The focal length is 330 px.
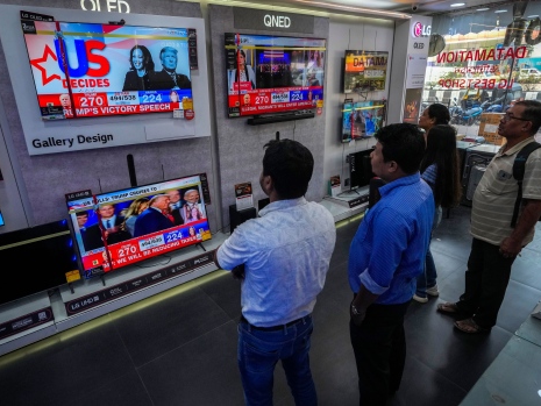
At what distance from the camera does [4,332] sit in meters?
2.37

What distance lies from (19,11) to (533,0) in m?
7.13

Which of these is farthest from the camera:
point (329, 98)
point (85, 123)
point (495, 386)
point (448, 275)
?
point (329, 98)

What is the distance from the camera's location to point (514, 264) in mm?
3490

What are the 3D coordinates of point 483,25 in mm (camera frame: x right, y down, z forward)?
(3939, -3296, 6160)

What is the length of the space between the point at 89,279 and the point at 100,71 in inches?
69.6

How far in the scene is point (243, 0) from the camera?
335 cm

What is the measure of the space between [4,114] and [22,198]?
657mm

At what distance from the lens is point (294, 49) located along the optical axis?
12.2ft

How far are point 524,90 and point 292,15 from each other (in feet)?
20.2

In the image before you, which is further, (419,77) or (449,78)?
(449,78)

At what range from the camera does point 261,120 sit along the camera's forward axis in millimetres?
3678

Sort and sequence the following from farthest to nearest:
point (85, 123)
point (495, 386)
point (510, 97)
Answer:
1. point (510, 97)
2. point (85, 123)
3. point (495, 386)

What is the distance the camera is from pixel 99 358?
2378 millimetres

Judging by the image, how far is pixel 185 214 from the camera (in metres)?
3.24

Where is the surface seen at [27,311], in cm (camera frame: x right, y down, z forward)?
(-186, 83, 249)

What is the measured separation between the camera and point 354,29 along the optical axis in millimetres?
4543

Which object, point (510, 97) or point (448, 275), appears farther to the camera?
point (510, 97)

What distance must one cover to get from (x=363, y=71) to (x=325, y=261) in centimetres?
403

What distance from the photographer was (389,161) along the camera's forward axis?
1.41 m

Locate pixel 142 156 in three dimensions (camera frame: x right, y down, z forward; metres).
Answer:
(-1.21, -0.44, 3.09)

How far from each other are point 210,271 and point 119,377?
4.33 ft

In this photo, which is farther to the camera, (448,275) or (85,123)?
(448,275)
